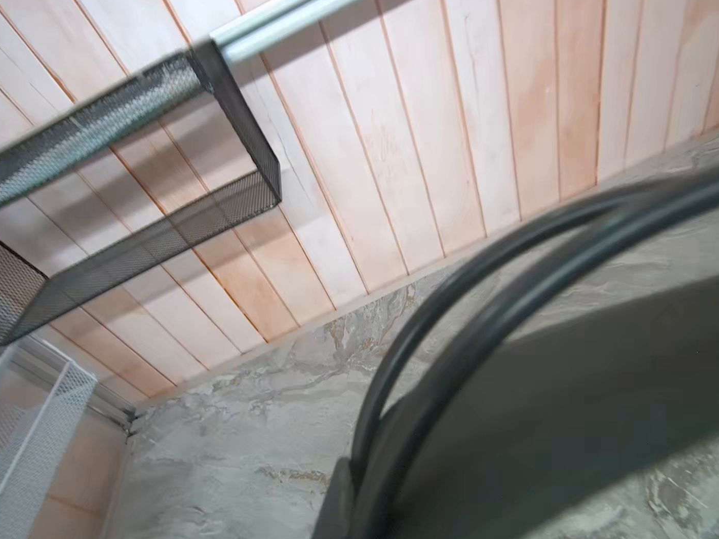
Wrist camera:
From where this photo was taken, how far away is the spot at pixel x=175, y=535? A rough figure will do. Don't use digits. forty-two centimetres
am i right that the spot at pixel x=99, y=447 is further from camera than the spot at pixel x=173, y=122 yes
How far is the spot at pixel x=199, y=126 from where the picture was taken? A rough figure will do. Don't use digits. forty-three centimetres
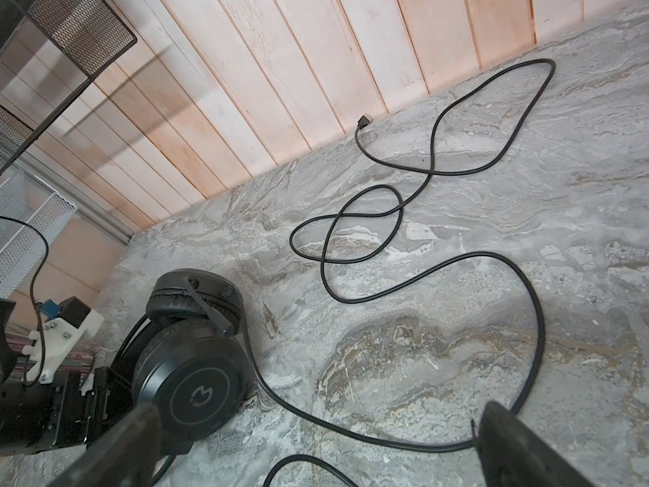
From where this photo was taken, how far away is the spot at pixel x=143, y=224? A rough figure will do. Don't use digits. eighty-one centimetres
am i right that the spot at pixel x=484, y=205 is further from camera than the spot at pixel x=420, y=48 no
How far is the spot at pixel x=220, y=361 from where the picture was taken? A rough figure will do. Don't use digits. twenty-eight centimetres
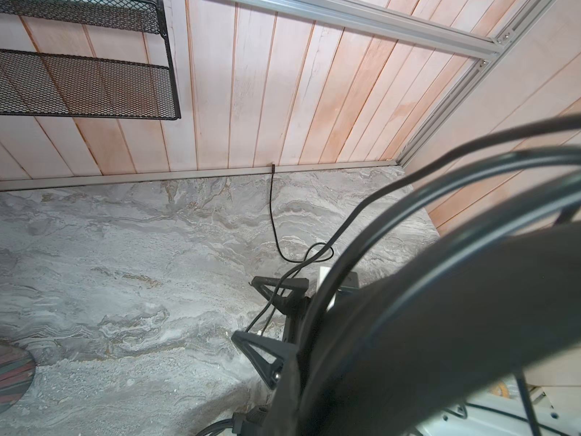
From where this photo was taken, how far away is the spot at pixel x=206, y=287? A rough figure will do. Don't use digits. fifty-one centimetres
How far is the spot at pixel x=535, y=43 from where the picture was taken? A rough figure will do. Don't use digits. fifty-four centimetres
